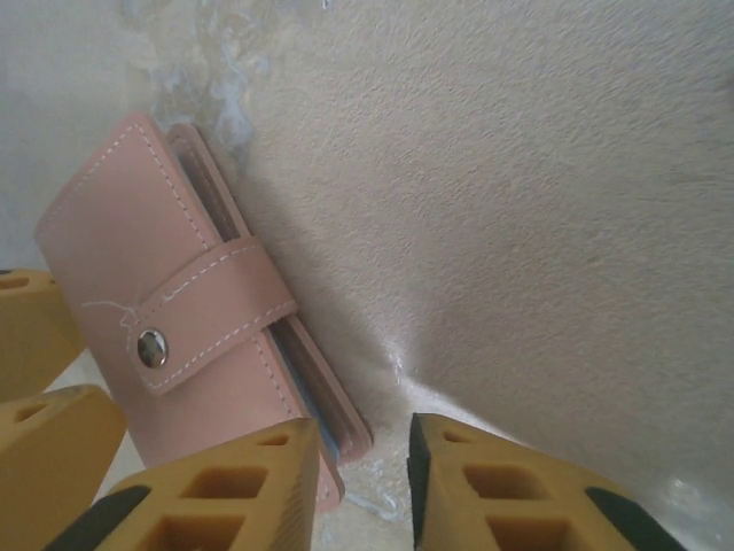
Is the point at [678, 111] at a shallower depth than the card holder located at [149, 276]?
yes
